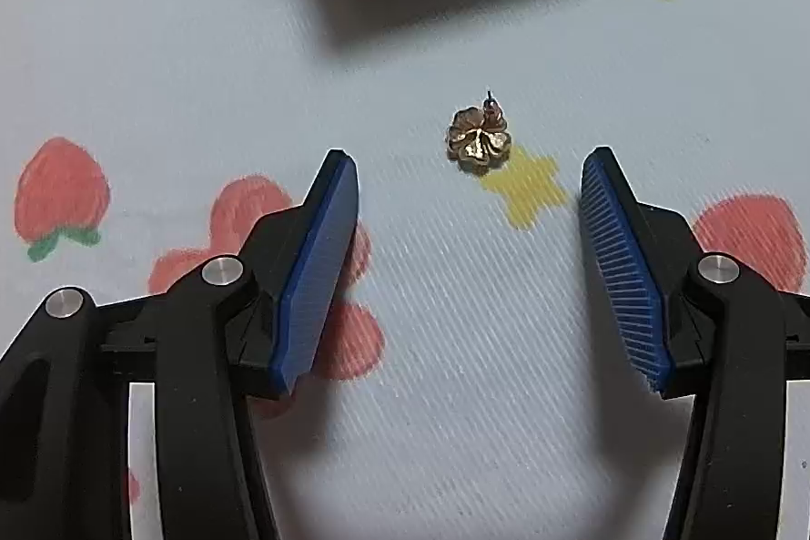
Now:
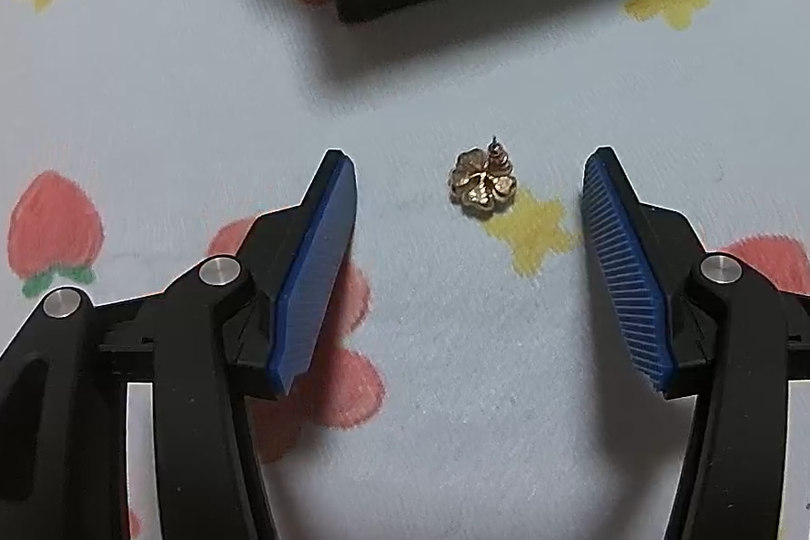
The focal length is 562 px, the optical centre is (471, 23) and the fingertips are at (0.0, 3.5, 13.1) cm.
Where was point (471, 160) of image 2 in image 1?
[468, 118]
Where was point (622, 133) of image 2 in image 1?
[614, 107]
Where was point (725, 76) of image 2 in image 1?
[710, 46]
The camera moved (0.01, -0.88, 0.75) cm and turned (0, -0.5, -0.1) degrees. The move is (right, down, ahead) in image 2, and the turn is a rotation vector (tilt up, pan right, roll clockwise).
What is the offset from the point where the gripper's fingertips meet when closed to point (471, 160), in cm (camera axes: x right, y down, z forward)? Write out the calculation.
Match in image 1: (468, 118)
Lens distortion: small
With the camera's turn undone = (468, 118) rotated by (0, 0.5, 0.1) degrees = (473, 118)
Shift in y = 118 - 160 = -42 px
Pixels from centre = 118 - 23 = 95 px
Depth = (focal length × move down - pixels from centre × move ahead) / shift = (562 × (-0.88) - 95 × 0.75) / (-42) = (-494.56 - 71.25) / (-42) = -565.81 / (-42) = 13.5 cm
Right of the camera = (x - centre x) × depth / focal length = (471 - 471) × 13.5 / 562 = 0.0 cm
Down from the camera = (y - centre y) × depth / focal length = (160 - 23) × 13.5 / 562 = 3.3 cm
From the fingertips = (right, down, depth) - fingertips = (0.0, 3.3, 13.5) - (0.0, 3.5, 13.1) = (0.0, -0.2, 0.4) cm
If I closed now, would that point be between the fingertips? yes
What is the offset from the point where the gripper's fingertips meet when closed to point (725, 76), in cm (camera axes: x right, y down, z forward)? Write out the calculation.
Match in image 1: (710, 46)
Lens distortion: too large to triangulate
Depth ≈ 14.8 cm
Right of the camera ≈ 7.2 cm
Down from the camera ≈ 1.5 cm
From the fingertips = (right, down, depth) - fingertips = (7.2, 1.5, 14.8) - (0.0, 3.5, 13.1) = (7.2, -2.0, 1.7) cm
If I closed now, would that point be between the fingertips? no
